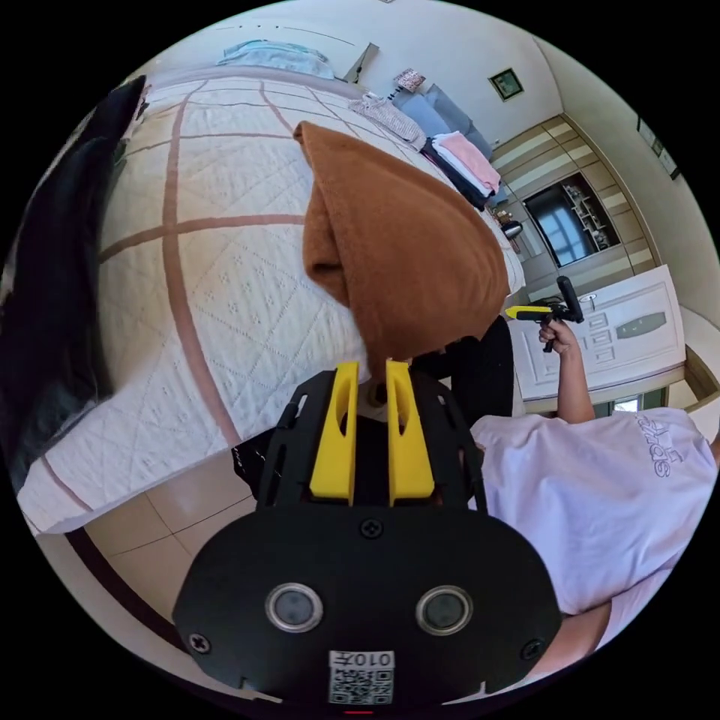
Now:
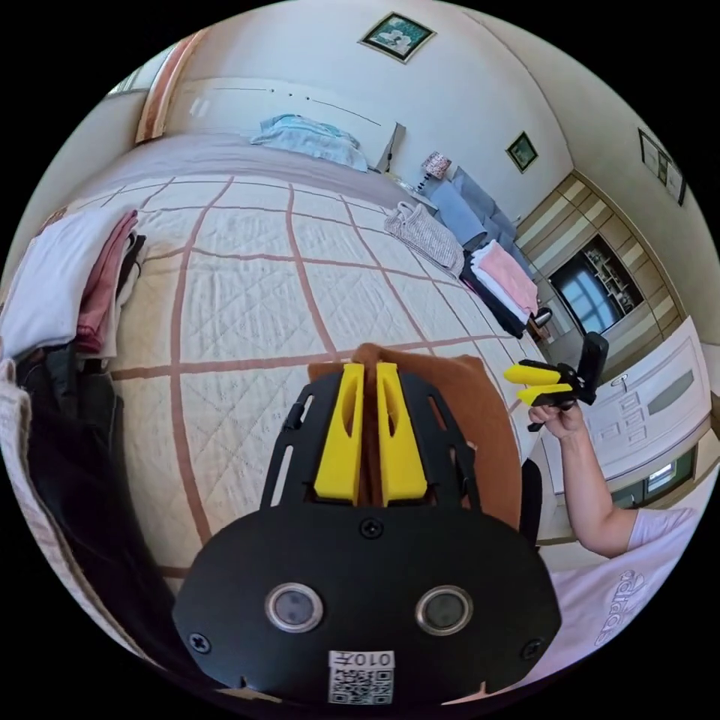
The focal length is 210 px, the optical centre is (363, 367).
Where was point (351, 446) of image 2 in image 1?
moved
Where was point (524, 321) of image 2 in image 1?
[484, 194]
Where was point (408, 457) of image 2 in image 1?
moved
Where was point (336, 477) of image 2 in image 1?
moved
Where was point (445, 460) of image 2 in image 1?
on the gripper
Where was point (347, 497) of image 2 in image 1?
on the gripper
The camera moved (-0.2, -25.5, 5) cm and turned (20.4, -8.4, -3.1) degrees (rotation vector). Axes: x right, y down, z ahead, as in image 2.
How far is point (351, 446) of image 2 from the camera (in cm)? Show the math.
Match in image 1: it moved, so can't triangulate
Estimated depth ≈ 7.5 cm
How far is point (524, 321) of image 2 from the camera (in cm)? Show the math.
Match in image 1: (484, 194)
Lens distortion: too large to triangulate
Estimated depth ≈ 65.1 cm
